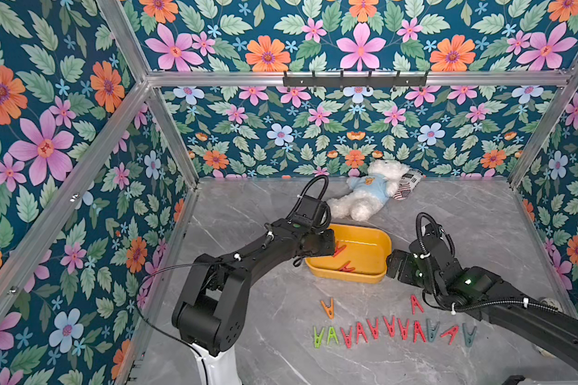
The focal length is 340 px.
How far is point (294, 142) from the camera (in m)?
1.144
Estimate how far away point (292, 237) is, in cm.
67.2
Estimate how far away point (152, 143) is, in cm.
102.6
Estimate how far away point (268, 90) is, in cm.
99.7
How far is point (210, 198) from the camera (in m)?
1.179
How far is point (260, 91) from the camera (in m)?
0.993
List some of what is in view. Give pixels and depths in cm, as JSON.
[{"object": "orange clothespin", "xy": [329, 308], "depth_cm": 90.9}, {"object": "black hook rail", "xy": [314, 82], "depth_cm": 94.1}]
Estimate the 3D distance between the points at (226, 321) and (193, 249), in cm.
62.2
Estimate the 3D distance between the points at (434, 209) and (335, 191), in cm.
34.4
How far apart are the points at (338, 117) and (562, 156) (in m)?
0.692
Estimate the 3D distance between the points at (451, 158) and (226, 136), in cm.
77.6
